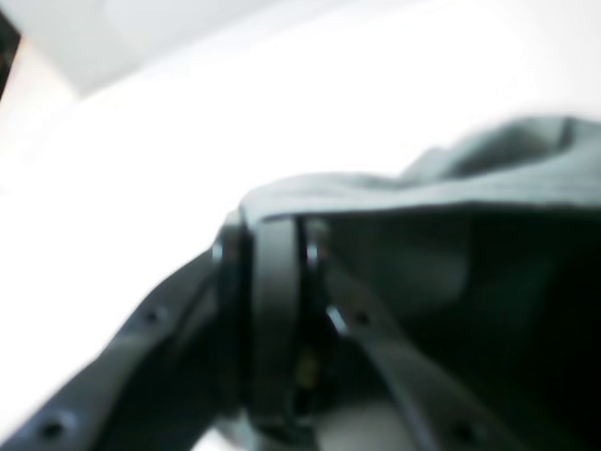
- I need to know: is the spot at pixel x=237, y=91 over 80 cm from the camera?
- no
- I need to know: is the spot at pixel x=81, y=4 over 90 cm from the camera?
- no
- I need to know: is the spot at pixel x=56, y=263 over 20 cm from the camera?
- yes
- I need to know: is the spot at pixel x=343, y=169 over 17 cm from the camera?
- yes
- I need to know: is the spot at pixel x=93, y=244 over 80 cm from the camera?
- no
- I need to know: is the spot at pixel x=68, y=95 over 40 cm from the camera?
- yes
